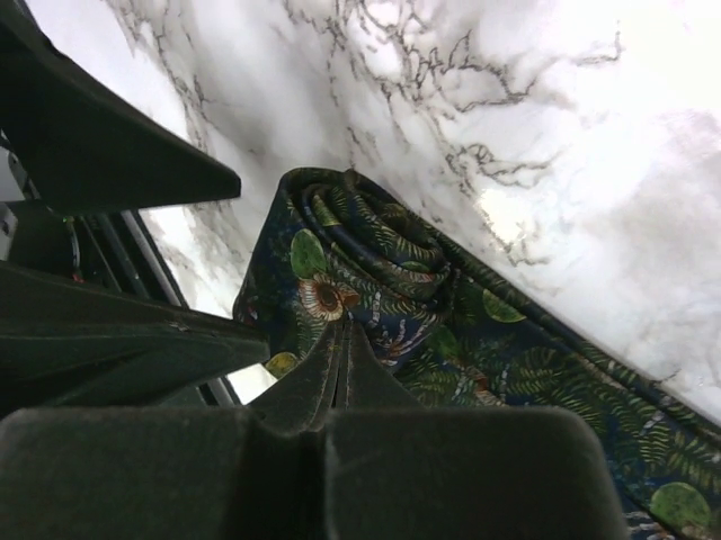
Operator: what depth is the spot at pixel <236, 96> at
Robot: 0.217 meters
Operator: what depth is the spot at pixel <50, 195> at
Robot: 0.172 meters
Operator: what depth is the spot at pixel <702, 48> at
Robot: 0.117 meters
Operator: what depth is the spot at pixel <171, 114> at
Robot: 0.248 meters
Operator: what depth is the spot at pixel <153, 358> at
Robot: 0.122 meters
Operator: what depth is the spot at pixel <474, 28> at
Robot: 0.148 meters
